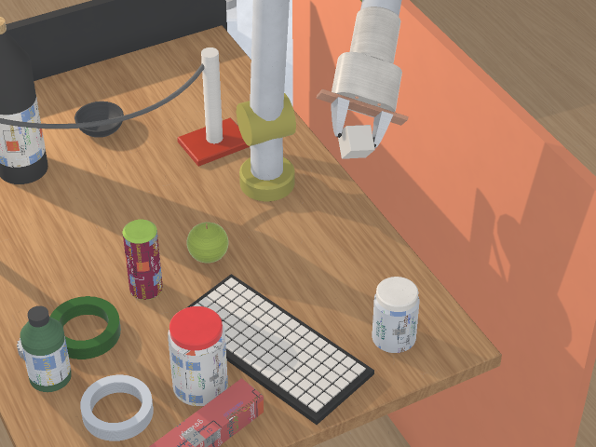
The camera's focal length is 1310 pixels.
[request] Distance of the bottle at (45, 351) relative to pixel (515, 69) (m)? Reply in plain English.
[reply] Estimated: 2.41 m.
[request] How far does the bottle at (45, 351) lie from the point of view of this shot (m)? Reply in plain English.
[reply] The camera is 1.89 m from the bottle at (45, 351).
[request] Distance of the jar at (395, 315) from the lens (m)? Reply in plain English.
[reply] Roughly 1.95 m from the viewpoint.
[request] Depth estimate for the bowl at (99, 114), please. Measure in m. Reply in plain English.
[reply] Its depth is about 2.42 m.
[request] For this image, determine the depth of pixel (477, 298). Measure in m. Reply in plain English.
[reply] I'd say 2.41 m.
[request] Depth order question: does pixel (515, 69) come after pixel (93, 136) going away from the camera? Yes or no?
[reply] Yes
